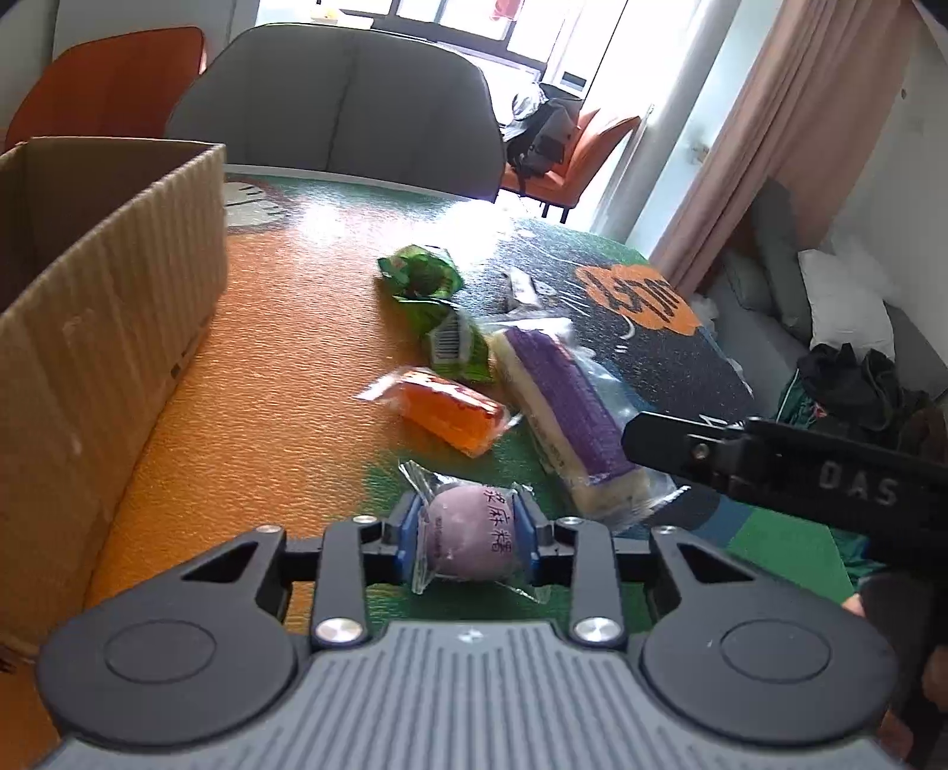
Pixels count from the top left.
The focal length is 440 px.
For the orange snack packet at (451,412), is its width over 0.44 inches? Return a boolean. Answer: true
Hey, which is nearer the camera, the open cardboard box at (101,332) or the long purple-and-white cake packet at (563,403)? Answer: the open cardboard box
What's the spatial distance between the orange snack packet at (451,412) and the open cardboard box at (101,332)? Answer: 5.6 inches
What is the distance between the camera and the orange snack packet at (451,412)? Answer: 7.6 inches
